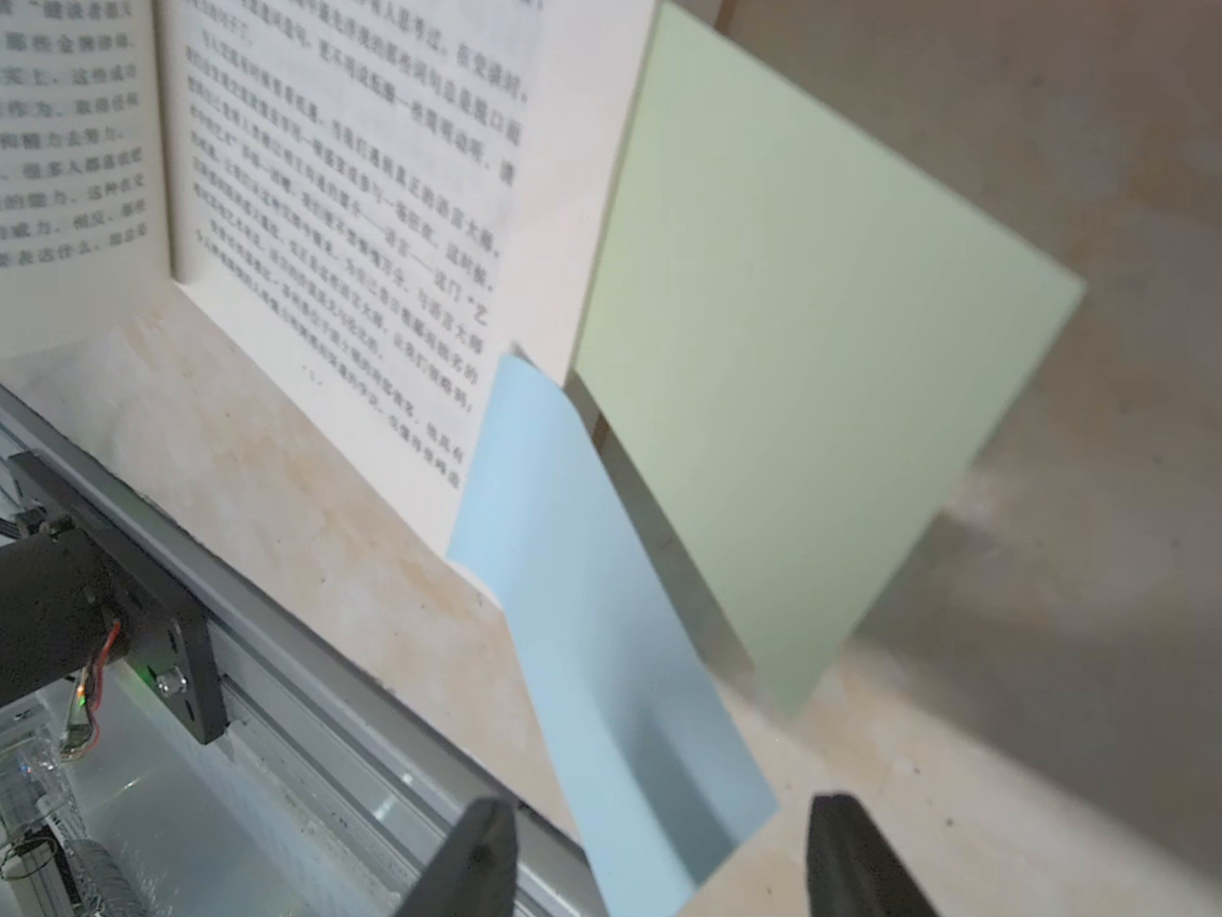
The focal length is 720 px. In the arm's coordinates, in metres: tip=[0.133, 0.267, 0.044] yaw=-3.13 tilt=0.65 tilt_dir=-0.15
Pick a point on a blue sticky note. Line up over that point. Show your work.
Blue sticky note: pixel (587, 605)
Spot straight below the gripper: (784, 650)
Offset right in the picture ≈ -0.027 m
Offset up in the picture ≈ 0.006 m
Picture right, in the arm's axes = (cos(yaw), sin(yaw)) = (cos(-3.13), sin(-3.13)) = (-1.000, -0.012)
Picture up, in the arm's axes = (-sin(yaw), cos(yaw)) = (0.012, -1.000)
Move = offset right × picture right + offset up × picture up = -0.027 × (-1.000, -0.012) + 0.006 × (0.012, -1.000) = (0.027, -0.006) m
New position = tip + move = (0.133, 0.267) + (0.027, -0.006) = (0.160, 0.261) m
Length of the move = √(0.027² + (-0.006)²) = 0.028 m
Already lined up (within 0.02 m)? 0.028 ≥ 0.02, so no
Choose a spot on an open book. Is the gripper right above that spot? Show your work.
Open book: pixel (351, 45)
Spot straight below the gripper: (784, 650)
Offset right in the picture ≈ -0.084 m
Offset up in the picture ≈ 0.087 m
Picture right, in the arm's axes = (cos(yaw), sin(yaw)) = (cos(-3.13), sin(-3.13)) = (-1.000, -0.012)
Picture up, in the arm's axes = (-sin(yaw), cos(yaw)) = (0.012, -1.000)
Move = offset right × picture right + offset up × picture up = -0.084 × (-1.000, -0.012) + 0.087 × (0.012, -1.000) = (0.085, -0.086) m
New position = tip + move = (0.133, 0.267) + (0.085, -0.086) = (0.218, 0.181) m
Length of the move = √(0.085² + (-0.086)²) = 0.121 m
Lined up (within 0.02 m)? 0.121 ≥ 0.02, so no
